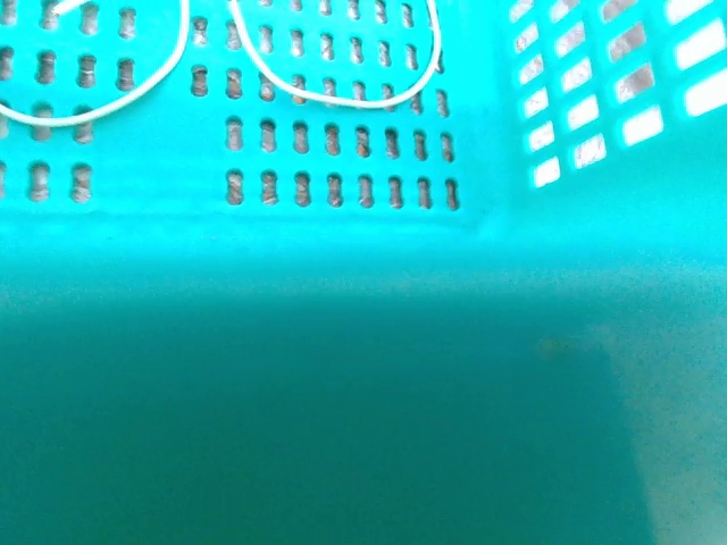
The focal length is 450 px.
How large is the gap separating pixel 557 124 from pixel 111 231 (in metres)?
0.118

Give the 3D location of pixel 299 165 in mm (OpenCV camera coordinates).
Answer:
(-19, -30, 123)

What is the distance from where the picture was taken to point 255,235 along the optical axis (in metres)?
0.116

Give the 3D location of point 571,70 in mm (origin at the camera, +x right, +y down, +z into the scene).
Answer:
(53, -53, 116)

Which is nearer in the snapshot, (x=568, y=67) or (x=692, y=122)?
(x=692, y=122)

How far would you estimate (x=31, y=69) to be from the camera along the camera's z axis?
0.109 meters

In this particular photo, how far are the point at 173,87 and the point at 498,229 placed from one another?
9.8cm

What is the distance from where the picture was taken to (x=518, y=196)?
130mm

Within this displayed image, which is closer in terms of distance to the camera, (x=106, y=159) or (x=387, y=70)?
(x=106, y=159)

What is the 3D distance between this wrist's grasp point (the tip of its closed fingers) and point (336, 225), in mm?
57

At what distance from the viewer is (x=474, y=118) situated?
140 millimetres

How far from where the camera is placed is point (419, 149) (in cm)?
13.6

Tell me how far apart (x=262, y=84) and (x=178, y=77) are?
22mm

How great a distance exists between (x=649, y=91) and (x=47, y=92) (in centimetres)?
14.2

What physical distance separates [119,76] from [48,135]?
2.4 centimetres

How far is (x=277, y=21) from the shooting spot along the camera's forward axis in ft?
0.423

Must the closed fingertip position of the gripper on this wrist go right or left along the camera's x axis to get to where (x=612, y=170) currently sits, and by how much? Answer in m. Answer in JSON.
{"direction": "right", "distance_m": 0.056}

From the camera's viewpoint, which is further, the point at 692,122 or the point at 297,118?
the point at 297,118

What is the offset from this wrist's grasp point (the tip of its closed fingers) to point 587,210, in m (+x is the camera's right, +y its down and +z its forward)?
(0.053, -0.051, 0.017)

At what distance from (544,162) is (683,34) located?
0.132 feet

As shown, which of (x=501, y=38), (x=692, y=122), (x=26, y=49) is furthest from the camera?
(x=501, y=38)

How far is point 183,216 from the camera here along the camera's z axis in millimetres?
113

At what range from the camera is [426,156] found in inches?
5.28

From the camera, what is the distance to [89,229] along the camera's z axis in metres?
0.106

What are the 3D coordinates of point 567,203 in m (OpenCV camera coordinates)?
(0.052, -0.018, 0.116)

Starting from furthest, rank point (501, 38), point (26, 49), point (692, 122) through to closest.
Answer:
point (501, 38) > point (26, 49) > point (692, 122)
